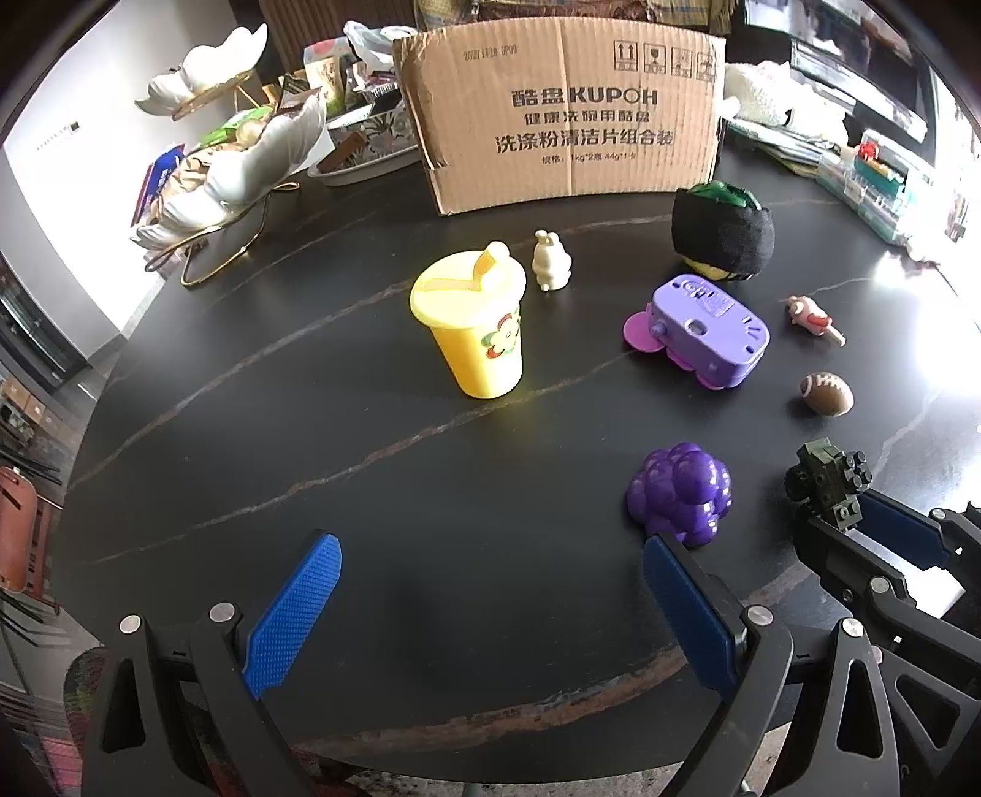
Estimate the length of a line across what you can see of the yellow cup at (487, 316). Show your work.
Physical size ≈ 3.6 cm
Opposite edges: (439, 347), (523, 294)
Size in pixels = √((523 - 439)² + (347 - 294)²) = 99 px
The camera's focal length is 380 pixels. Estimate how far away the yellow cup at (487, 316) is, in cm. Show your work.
Depth = focal length × physical size / size in pixels = 380 × 3.6 / 99 = 13.8 cm
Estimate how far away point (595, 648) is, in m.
0.113
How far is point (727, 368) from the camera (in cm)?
13.3
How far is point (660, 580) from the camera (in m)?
0.098
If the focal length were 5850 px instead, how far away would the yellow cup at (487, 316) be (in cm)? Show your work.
Depth = focal length × physical size / size in pixels = 5850 × 3.6 / 99 = 212.7 cm
